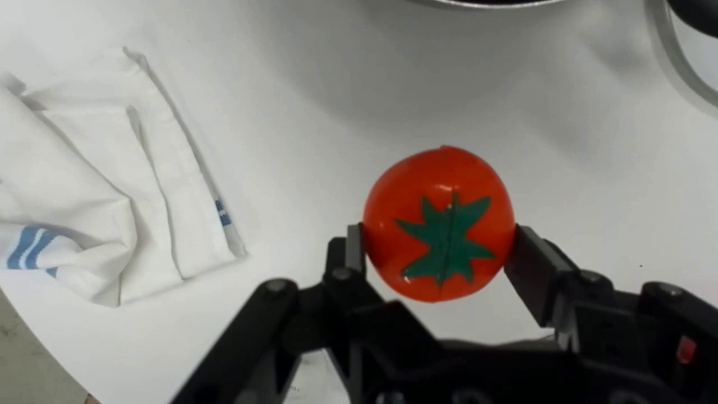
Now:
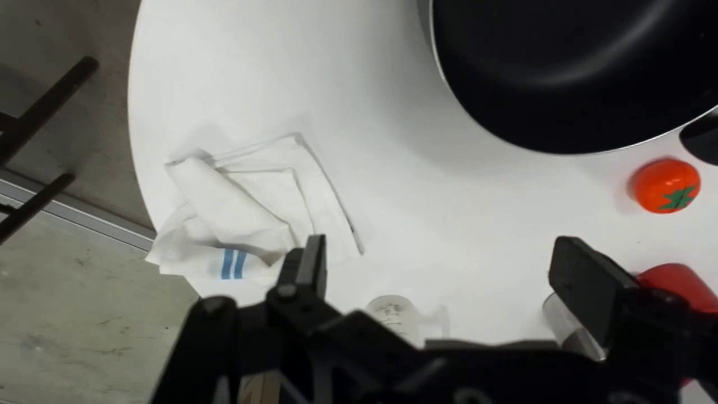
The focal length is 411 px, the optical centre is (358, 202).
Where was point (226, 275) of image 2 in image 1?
[15, 263]
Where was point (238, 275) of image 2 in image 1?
[31, 263]
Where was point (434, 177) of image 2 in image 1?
[334, 136]
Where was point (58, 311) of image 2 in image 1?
out of view
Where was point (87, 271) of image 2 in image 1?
[8, 343]
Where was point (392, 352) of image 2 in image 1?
on the gripper
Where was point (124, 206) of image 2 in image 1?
hidden
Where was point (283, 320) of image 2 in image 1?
on the gripper
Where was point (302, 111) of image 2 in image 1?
[142, 20]
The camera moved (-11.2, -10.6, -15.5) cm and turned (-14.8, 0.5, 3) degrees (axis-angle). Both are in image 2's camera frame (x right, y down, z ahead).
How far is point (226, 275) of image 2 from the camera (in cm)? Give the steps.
Match in image 1: (15, 263)
Lens distortion: small
With the camera's turn undone = (15, 263) rotated by (14.8, -0.5, -3) degrees = (13, 174)
Disparity in x = 13 - 226 = -213 px
Pixels from centre = 13 - 358 = -345 px
Depth = (focal length × move right - pixels from centre × move ahead) / disparity = (411 × (-11.2) - (-345) × (-15.5)) / (-213) = (-4603.2 - 5347.5) / (-213) = -9950.7 / (-213) = 46.7 cm
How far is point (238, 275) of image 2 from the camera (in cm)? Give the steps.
Match in image 1: (31, 263)
Lens distortion: small
With the camera's turn undone = (31, 263) rotated by (14.8, -0.5, -3) degrees = (29, 173)
Disparity in x = 29 - 238 = -209 px
Pixels from centre = 29 - 358 = -329 px
Depth = (focal length × move right - pixels from centre × move ahead) / disparity = (411 × (-11.2) - (-329) × (-15.5)) / (-209) = (-4603.2 - 5099.5) / (-209) = -9702.7 / (-209) = 46.4 cm
